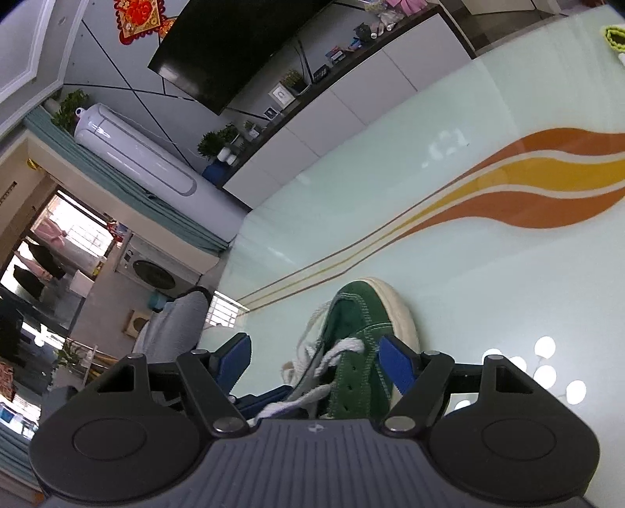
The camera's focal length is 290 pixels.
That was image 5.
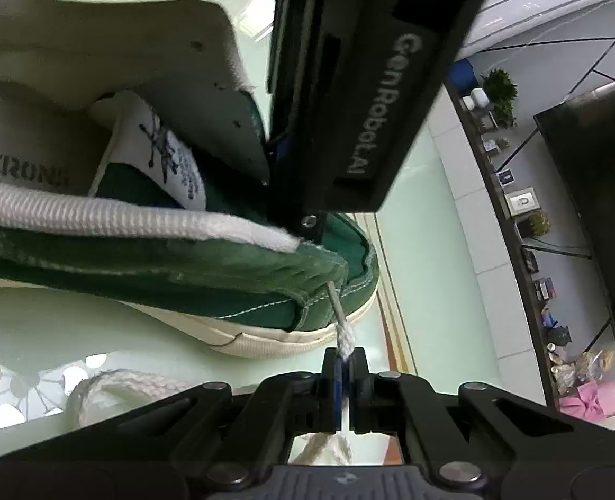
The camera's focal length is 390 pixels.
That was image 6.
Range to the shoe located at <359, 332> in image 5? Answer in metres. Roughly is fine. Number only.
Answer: 0.25
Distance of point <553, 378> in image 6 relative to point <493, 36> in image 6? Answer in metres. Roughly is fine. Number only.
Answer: 2.01
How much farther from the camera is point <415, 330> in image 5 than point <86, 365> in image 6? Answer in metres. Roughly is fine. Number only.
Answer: 0.08
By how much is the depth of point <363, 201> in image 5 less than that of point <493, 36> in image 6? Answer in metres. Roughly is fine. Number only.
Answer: 1.59
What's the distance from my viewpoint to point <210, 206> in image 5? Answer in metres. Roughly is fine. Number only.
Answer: 2.41
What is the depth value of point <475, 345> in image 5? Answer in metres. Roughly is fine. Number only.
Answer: 0.21
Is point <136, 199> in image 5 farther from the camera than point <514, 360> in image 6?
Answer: Yep.
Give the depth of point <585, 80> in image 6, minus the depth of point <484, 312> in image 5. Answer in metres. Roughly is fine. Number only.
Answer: 1.61
